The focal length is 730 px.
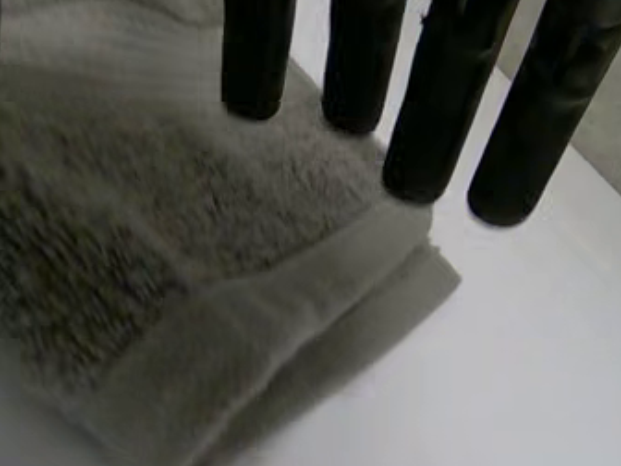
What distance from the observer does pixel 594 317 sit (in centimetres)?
37.2

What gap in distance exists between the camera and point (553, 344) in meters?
0.315

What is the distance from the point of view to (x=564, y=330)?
0.335 metres

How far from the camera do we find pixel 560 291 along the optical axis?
1.208 feet

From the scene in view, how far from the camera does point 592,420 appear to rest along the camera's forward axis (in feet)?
0.952

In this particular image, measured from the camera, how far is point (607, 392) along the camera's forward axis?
315 millimetres
